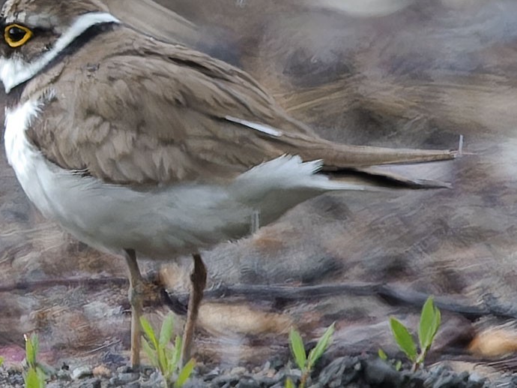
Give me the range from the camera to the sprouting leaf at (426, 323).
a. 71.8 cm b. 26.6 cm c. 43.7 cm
c
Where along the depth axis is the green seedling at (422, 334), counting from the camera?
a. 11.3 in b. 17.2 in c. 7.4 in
b
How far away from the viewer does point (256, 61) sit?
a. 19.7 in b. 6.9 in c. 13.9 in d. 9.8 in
a
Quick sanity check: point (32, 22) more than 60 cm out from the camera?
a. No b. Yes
a
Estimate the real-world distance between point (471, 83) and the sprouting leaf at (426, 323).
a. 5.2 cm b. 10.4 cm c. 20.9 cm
b
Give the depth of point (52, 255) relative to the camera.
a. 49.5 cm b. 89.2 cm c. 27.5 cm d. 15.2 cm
a
